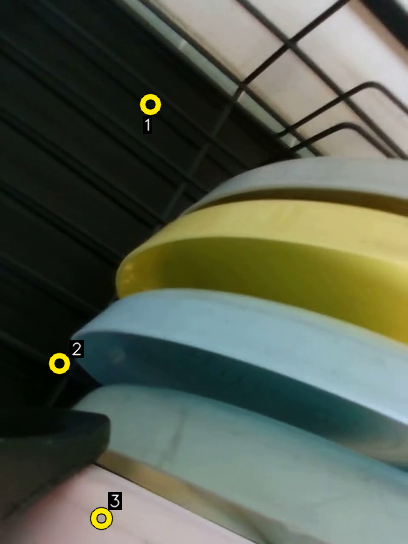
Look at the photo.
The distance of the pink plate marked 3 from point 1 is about 27cm.
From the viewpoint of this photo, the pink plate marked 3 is 10cm away.
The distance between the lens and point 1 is 32cm.
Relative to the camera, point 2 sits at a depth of 27cm.
